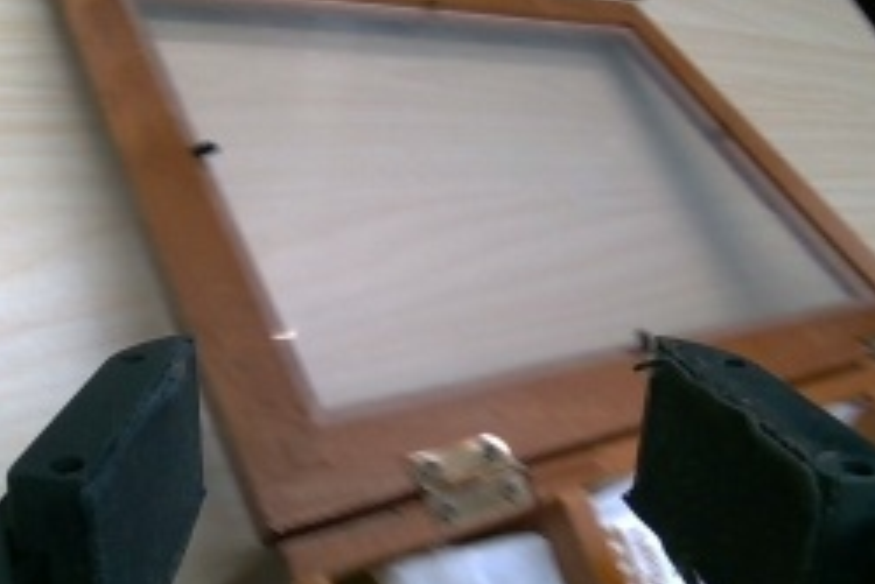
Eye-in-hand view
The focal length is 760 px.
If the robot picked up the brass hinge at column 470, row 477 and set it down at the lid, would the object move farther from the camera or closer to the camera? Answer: farther
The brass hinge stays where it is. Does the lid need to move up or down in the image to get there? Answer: down
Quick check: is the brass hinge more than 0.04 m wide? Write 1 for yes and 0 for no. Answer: 0
